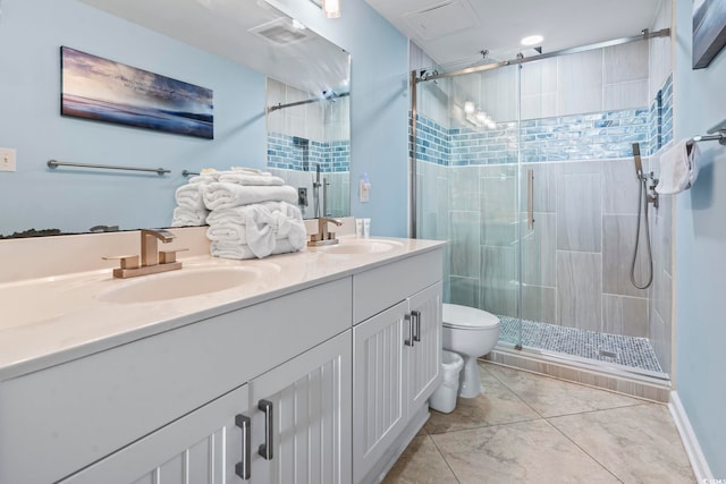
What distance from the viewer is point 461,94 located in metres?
2.78

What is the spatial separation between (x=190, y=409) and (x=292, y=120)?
1.34 meters

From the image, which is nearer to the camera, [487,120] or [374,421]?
[374,421]

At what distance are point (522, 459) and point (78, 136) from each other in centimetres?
191

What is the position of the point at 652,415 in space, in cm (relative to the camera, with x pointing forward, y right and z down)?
(187, 143, 86)

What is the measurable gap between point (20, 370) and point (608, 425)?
218cm

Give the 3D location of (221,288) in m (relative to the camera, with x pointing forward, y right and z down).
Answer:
(1.11, -0.41, 0.14)

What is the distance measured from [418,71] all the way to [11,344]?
2.74 metres

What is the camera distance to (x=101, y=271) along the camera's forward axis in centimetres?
105

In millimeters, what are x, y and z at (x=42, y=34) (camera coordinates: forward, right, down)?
(921, -779, -504)

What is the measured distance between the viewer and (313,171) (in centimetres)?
187

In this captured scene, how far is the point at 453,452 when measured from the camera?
1.62 meters

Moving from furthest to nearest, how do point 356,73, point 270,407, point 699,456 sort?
point 356,73 > point 699,456 > point 270,407

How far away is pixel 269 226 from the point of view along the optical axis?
1.27 m

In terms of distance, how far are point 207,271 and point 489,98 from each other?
7.60 ft

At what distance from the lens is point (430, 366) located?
171 centimetres

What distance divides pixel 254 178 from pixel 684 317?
6.48ft

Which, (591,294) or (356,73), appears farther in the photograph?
(591,294)

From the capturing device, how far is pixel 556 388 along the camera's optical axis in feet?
7.11

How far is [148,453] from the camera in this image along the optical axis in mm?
607

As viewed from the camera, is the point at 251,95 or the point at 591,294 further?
the point at 591,294

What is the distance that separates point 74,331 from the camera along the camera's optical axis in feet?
1.82

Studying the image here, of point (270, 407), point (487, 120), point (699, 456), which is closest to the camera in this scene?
point (270, 407)
